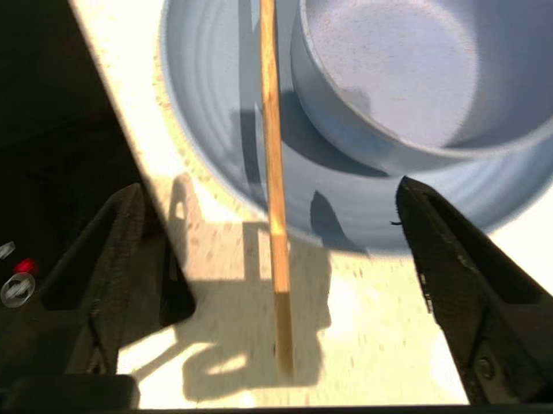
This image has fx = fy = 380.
Distance of the bench at column 380, row 345 relative to the bowl at column 420, row 86, in centimetres? Round it. Return JSON. Answer: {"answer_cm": 13}
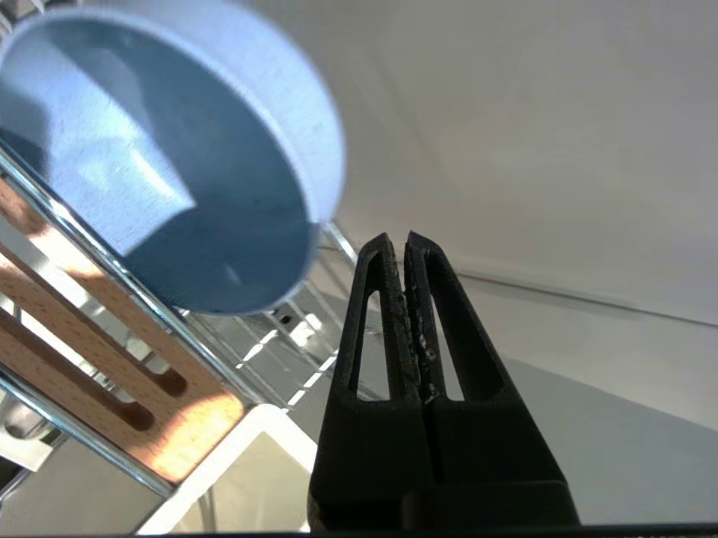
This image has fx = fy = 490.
Distance of the spot at column 162, row 373 relative to the spot at column 50, row 351, in centimetres? Round it. Return JSON. Answer: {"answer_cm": 4}
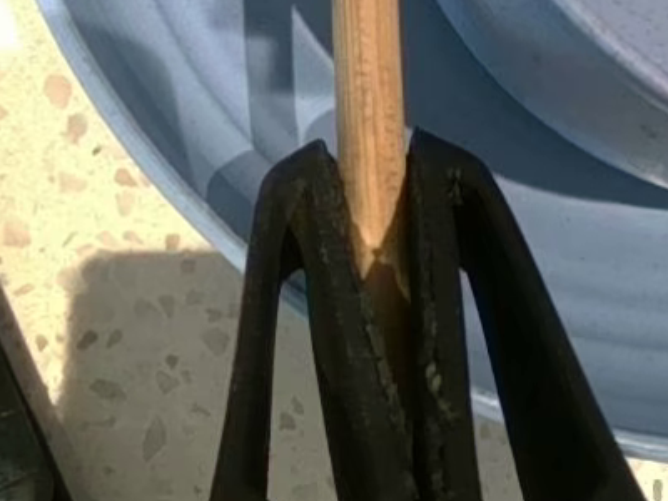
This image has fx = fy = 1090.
Distance of the spot at column 117, row 166 relative to the plate at column 156, row 32, in centimetres? Round it. Return JSON. Answer: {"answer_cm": 2}
